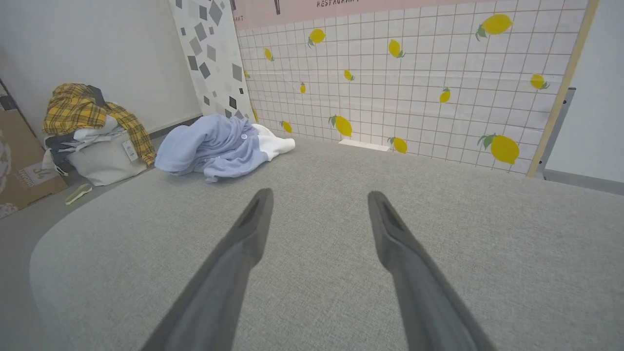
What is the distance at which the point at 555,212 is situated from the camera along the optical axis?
0.276 m

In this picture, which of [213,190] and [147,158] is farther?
[147,158]

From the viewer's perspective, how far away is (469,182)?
13.54 inches

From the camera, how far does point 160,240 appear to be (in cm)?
30.6

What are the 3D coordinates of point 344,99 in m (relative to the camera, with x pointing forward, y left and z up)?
(0.995, -0.132, 0.311)

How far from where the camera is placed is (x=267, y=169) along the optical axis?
425 mm

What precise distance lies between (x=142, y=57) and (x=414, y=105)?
1784 millimetres

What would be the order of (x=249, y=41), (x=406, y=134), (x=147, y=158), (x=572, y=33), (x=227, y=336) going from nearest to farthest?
(x=227, y=336), (x=572, y=33), (x=406, y=134), (x=249, y=41), (x=147, y=158)

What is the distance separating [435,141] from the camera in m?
0.867

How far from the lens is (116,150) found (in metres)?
1.229

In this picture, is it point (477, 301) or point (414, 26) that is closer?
point (477, 301)

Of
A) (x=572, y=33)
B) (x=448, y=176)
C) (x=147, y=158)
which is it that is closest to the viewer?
(x=448, y=176)

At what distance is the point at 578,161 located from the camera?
787 mm

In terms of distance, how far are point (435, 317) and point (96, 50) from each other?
80.87 inches

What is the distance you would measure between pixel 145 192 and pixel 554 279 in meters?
0.552

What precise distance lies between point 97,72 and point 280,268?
1.909 meters

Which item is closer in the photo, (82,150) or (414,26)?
(414,26)

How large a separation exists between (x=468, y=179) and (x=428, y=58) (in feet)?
1.875

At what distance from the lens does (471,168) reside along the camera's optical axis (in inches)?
15.04

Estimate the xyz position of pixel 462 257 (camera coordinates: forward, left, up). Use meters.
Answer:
(0.231, -0.146, -0.081)

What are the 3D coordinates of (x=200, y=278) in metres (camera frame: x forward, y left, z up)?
(0.066, 0.031, -0.029)

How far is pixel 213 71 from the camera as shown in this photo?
1.372 m

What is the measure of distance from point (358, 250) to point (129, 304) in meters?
0.243
